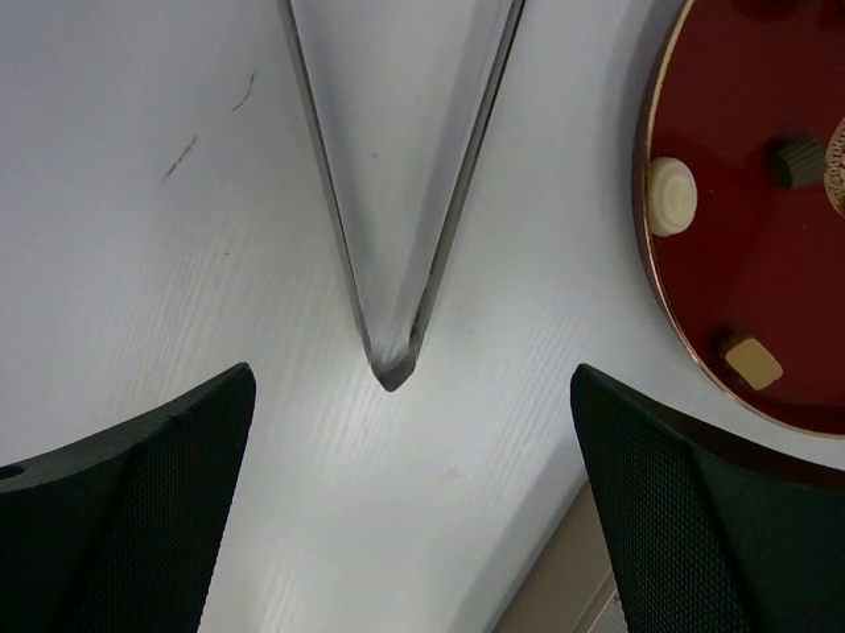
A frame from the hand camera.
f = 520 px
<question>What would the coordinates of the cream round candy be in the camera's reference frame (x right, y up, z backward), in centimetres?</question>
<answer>(12.1, 6.1, -25.0)</answer>
